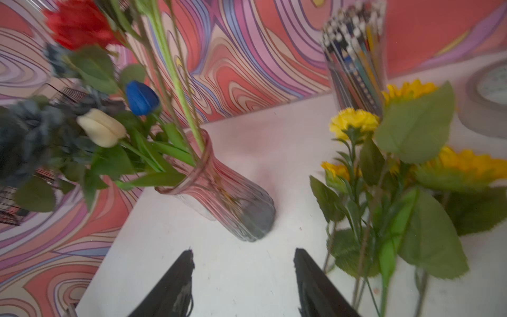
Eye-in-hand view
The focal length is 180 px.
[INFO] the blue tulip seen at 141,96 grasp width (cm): 3.6
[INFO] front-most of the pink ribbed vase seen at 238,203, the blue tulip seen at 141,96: blue tulip
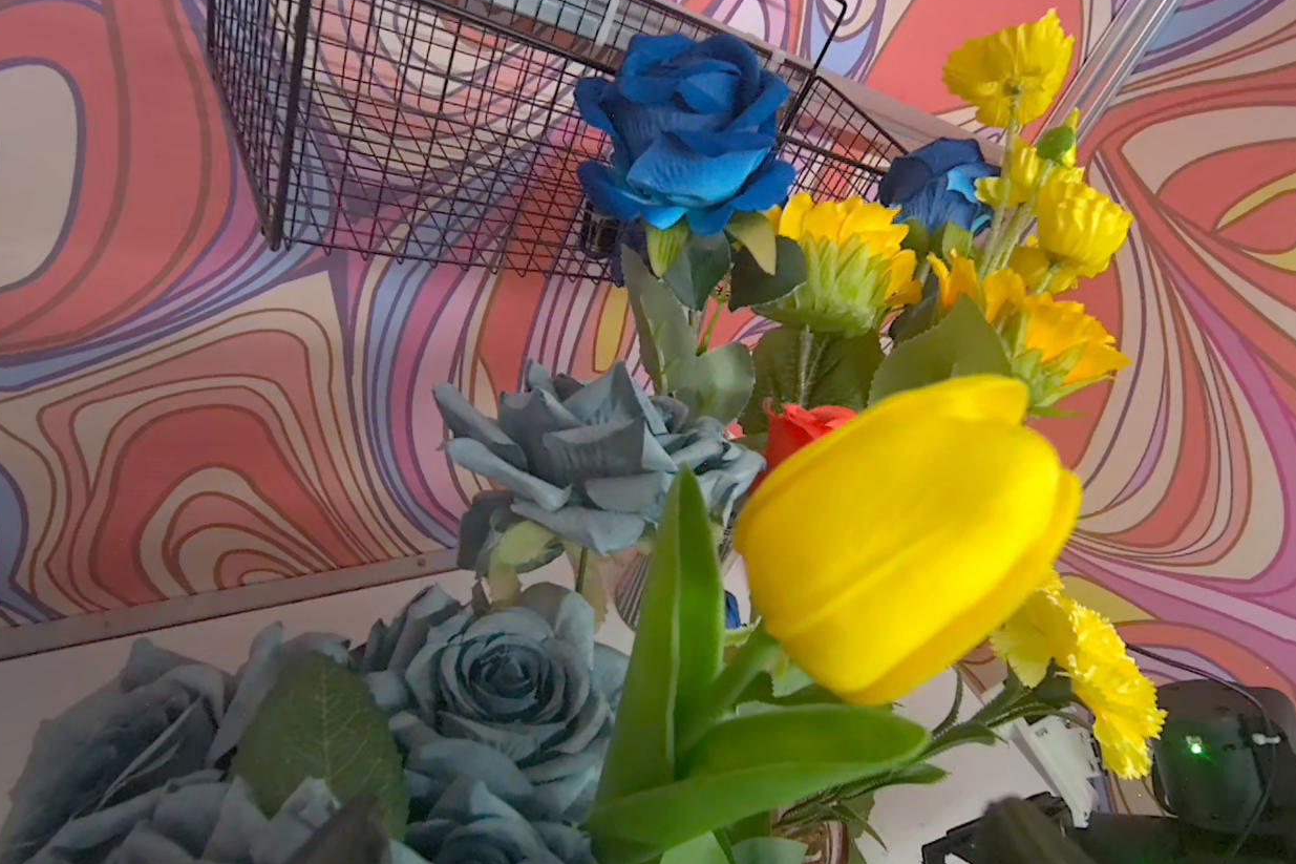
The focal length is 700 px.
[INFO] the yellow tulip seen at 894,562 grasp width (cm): 4.1
